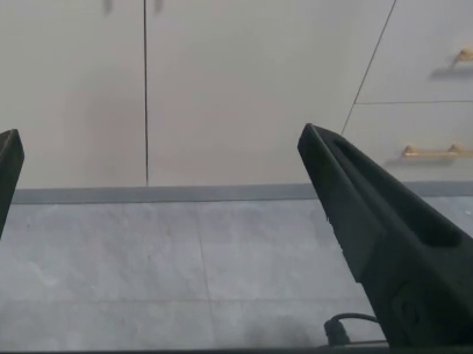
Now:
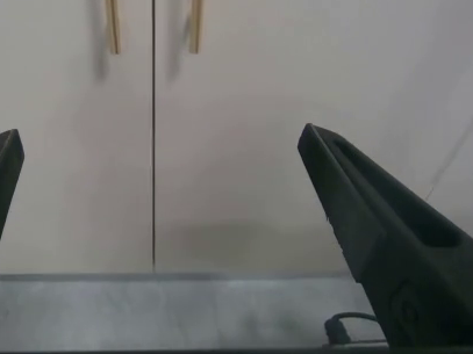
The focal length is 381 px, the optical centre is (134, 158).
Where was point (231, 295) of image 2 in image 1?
[210, 213]
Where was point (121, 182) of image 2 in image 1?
[121, 98]
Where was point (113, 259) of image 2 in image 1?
[114, 171]
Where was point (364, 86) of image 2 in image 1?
[291, 18]
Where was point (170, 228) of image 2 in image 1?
[158, 141]
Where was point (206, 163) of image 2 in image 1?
[183, 81]
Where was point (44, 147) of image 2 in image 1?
[66, 67]
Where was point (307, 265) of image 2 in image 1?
[267, 179]
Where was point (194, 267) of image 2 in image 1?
[178, 181]
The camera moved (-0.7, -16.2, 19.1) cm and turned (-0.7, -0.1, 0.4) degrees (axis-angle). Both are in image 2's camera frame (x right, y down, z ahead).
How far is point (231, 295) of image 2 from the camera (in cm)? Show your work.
In image 1: (210, 213)
Lens distortion: small
With the camera's turn undone = (210, 213) rotated by (0.7, 0.1, -0.4) degrees = (211, 208)
Disparity in y = 208 - 295 = -87 px
Pixels from centre = 208 - 158 = 50 px
Depth = (focal length * move down - pixels from centre * move ahead) / disparity = (381 * (-16.2) - 50 * 19.1) / (-87) = (-6172.2 - 955) / (-87) = -7127.2 / (-87) = 81.9 cm
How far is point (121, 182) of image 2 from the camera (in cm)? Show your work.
In image 1: (121, 98)
Lens distortion: small
With the camera's turn undone = (121, 98) rotated by (0.7, 0.1, -0.4) degrees = (121, 93)
Disparity in y = 93 - 182 = -89 px
Pixels from centre = 93 - 158 = -65 px
Depth = (focal length * move down - pixels from centre * move ahead) / disparity = (381 * (-16.2) - (-65) * 19.1) / (-89) = (-6172.2 - (-1241.5)) / (-89) = -4930.7 / (-89) = 55.4 cm
